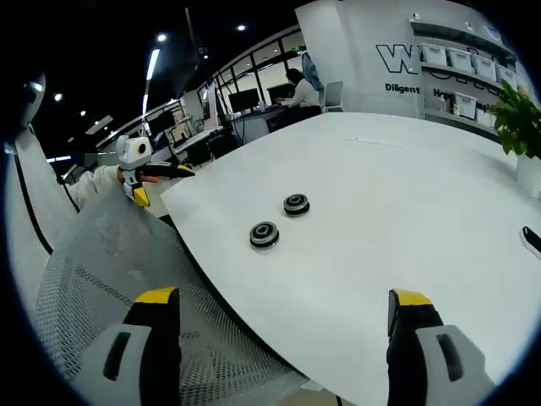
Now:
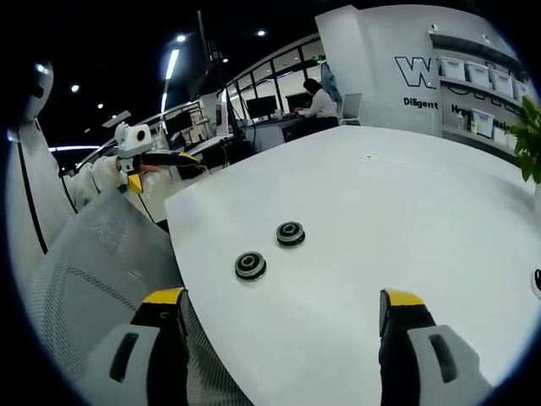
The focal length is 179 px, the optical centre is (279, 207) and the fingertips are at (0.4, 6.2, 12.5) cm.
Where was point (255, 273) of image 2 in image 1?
[269, 240]
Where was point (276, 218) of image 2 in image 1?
[280, 194]
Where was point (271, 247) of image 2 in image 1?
[279, 216]
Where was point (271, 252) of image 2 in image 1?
[280, 221]
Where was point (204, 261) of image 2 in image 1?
[217, 238]
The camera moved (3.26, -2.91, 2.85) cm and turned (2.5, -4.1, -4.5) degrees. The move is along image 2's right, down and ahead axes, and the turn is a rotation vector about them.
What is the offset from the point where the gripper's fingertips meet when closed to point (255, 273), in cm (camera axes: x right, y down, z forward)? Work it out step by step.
Same point in image 1: (269, 240)
Lens distortion: too large to triangulate
Depth: about 21.8 cm
Right of the camera: about -3.1 cm
Down from the camera: about 8.5 cm
Offset = (right, down, depth) - fingertips = (-3.1, 8.5, 21.8) - (0.4, 6.2, 12.5) = (-3.5, 2.3, 9.3) cm
Between the fingers? no
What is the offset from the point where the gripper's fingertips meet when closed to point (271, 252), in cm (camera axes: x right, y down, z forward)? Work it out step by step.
Same point in image 1: (280, 221)
Lens distortion: small
Corrected for the turn = (280, 221) rotated by (-2.5, 4.1, 4.5) degrees = (291, 229)
Disparity in y = 229 - 252 = -23 px
Pixels from centre = 229 - 207 = 22 px
Depth = (focal length * move down - pixels from centre * move ahead) / disparity = (179 * (-2.91) - 22 * 2.85) / (-23) = (-520.89 - 62.7) / (-23) = -583.59 / (-23) = 25.4 cm
Right of the camera = (x - centre x) * depth / focal length = (271 - 279) * 25.4 / 179 = -1.1 cm
Down from the camera = (y - centre y) * depth / focal length = (252 - 207) * 25.4 / 179 = 6.4 cm
Offset = (right, down, depth) - fingertips = (-1.1, 6.4, 25.4) - (0.4, 6.2, 12.5) = (-1.5, 0.2, 12.9) cm
Between the fingers? no
